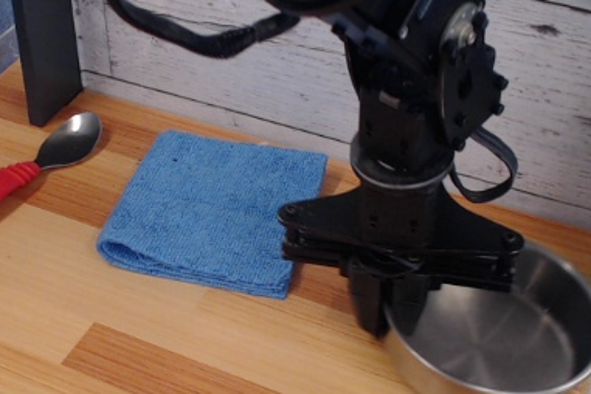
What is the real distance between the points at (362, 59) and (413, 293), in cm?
11.3
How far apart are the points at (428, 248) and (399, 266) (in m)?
0.024
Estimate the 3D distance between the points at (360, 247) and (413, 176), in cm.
6.2
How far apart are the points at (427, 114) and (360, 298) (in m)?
0.114
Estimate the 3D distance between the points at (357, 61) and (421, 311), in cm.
12.6
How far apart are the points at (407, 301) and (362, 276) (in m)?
0.024
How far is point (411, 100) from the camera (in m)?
0.335
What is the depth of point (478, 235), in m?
0.396
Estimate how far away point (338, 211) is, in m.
0.411
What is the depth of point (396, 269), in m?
0.418
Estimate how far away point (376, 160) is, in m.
0.365
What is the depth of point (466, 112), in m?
0.339
